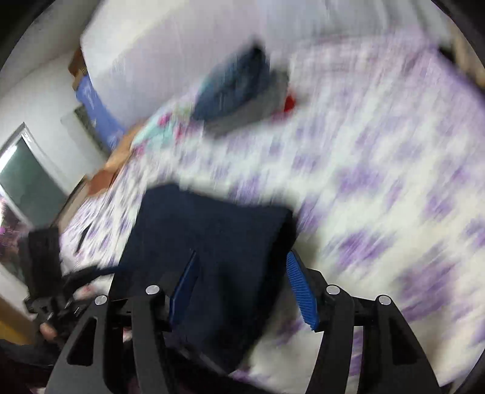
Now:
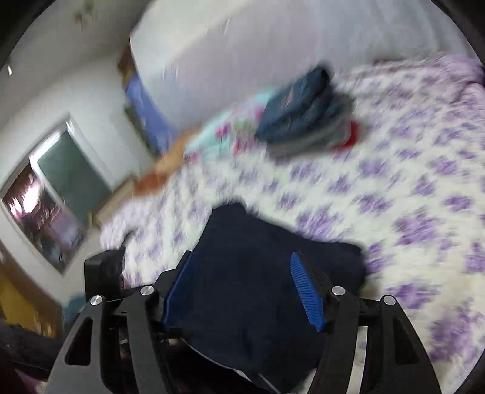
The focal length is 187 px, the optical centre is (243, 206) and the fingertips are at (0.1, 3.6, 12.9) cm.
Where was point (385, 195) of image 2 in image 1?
[321, 153]
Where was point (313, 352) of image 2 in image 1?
[255, 323]
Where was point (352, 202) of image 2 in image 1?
[285, 164]
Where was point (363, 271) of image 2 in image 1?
[295, 228]
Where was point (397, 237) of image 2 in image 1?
[336, 190]
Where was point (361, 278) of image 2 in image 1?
[293, 236]
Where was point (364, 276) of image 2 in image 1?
[297, 233]
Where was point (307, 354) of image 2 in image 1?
[252, 325]
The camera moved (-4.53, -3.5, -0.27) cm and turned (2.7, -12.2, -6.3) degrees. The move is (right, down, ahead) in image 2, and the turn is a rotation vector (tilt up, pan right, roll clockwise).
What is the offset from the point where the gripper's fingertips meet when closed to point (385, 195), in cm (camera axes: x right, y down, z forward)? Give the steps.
In image 1: (321, 153)
Lens distortion: too large to triangulate
Depth by eye ≈ 22.6 cm
Right of the camera ≈ 21.6 cm
Down from the camera ≈ -1.7 cm
From the fingertips = (right, down, depth) - fingertips = (21.6, -1.7, 22.6) - (0.1, 3.6, 12.9) = (21.5, -5.3, 9.7) cm
Between the fingers? no
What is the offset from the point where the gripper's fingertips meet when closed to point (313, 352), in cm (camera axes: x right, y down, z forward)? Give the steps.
In image 1: (255, 323)
Lens distortion: too large to triangulate
Depth by eye ≈ 12.7 cm
Right of the camera ≈ 6.6 cm
Down from the camera ≈ 13.8 cm
From the fingertips = (right, down, depth) - fingertips = (6.6, 13.8, 12.7) - (0.1, 3.6, 12.9) = (6.5, 10.2, -0.2) cm
Between the fingers? no
